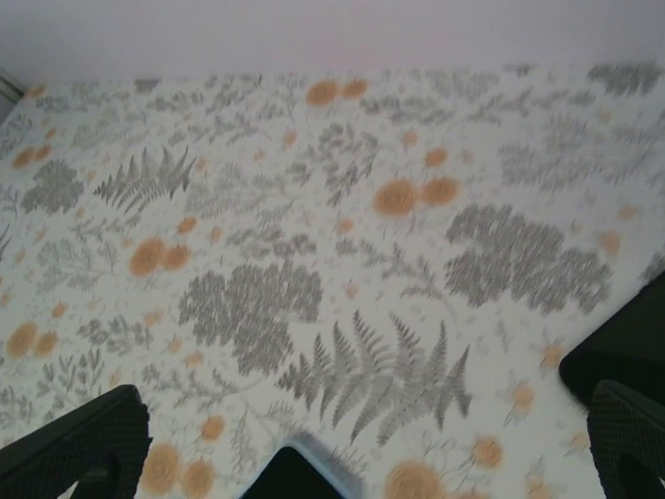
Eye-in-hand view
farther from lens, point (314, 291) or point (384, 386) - point (314, 291)
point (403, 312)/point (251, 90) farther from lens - point (251, 90)
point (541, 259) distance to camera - 0.328 metres
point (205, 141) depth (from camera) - 0.551 metres
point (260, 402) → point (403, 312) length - 0.138 metres
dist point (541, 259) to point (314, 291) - 0.189 metres
